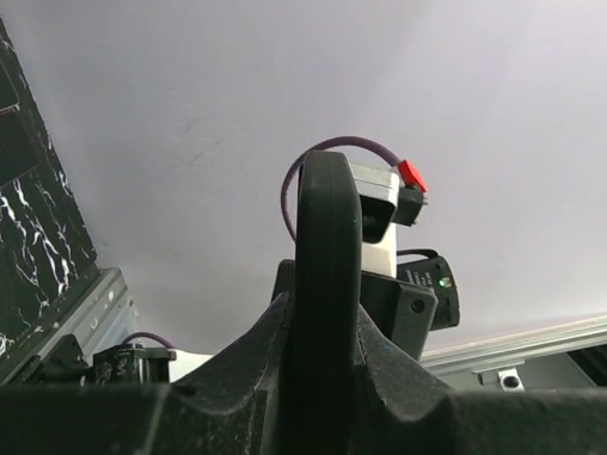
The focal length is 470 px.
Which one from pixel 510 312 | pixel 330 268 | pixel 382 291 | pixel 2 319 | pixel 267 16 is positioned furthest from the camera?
pixel 510 312

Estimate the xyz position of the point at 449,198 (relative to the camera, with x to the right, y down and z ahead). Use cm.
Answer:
(23.5, -4.6, 74.4)

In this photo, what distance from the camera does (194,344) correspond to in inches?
33.63

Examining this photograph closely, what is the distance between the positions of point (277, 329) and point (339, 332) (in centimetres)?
2.2

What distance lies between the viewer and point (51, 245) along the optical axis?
62.5 centimetres

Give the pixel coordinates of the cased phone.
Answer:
(324, 317)

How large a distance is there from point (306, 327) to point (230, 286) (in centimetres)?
72.9

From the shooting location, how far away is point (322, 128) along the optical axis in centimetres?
69.8

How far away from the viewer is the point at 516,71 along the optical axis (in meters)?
0.667

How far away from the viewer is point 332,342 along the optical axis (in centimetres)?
9.2

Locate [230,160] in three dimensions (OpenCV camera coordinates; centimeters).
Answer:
(-11.0, -10.0, 71.7)

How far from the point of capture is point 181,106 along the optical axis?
68.7 cm

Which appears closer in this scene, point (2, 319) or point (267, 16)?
point (2, 319)

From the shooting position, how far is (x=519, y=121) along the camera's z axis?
695 mm

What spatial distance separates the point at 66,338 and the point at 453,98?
623 mm

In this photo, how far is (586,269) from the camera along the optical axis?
79.7 centimetres

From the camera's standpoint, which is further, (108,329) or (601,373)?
(601,373)

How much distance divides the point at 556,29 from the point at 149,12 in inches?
22.02
